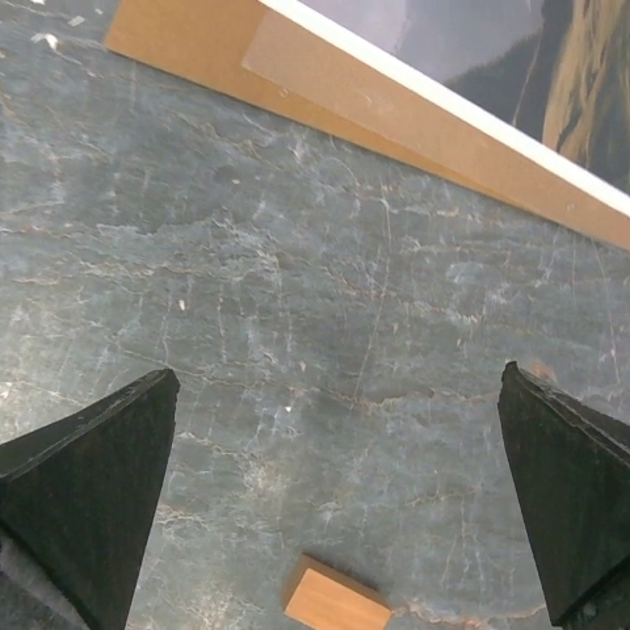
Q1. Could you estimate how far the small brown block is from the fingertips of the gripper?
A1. It's 181 millimeters.

